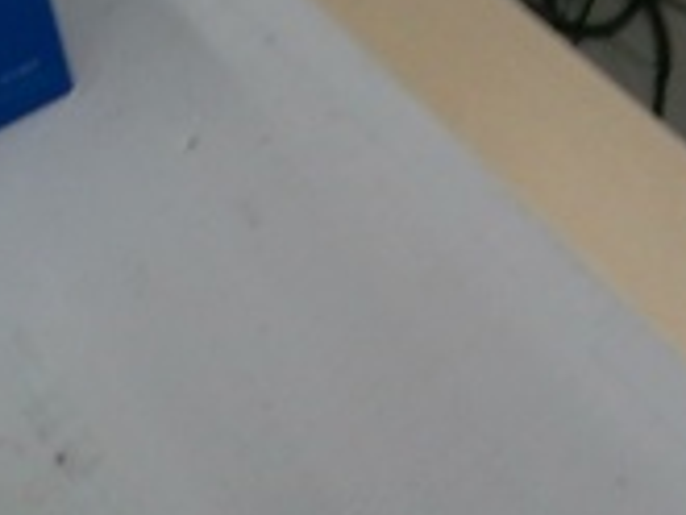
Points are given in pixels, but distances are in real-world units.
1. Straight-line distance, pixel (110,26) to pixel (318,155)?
~12.4 cm.
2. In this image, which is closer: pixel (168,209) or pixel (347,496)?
Pixel (347,496).
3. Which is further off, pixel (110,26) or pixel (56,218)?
Pixel (110,26).
